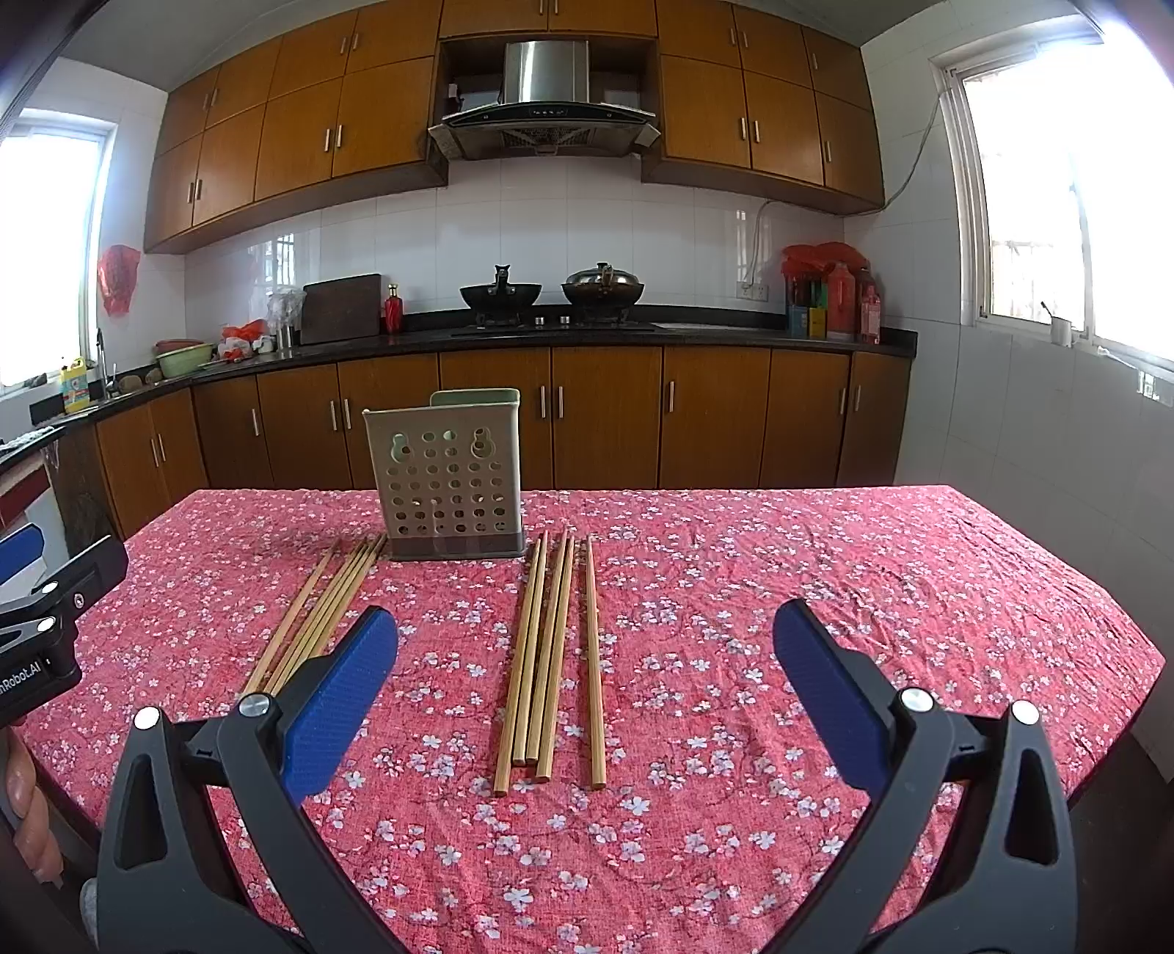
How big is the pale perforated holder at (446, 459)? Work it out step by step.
Actual size ≈ 15.7 cm
Edge pixels: (440, 391), (446, 559)
Apparent size = √((446 − 440)² + (559 − 391)²) = 168 px
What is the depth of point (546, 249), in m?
1.858
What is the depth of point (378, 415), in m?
0.343
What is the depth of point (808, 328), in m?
1.865
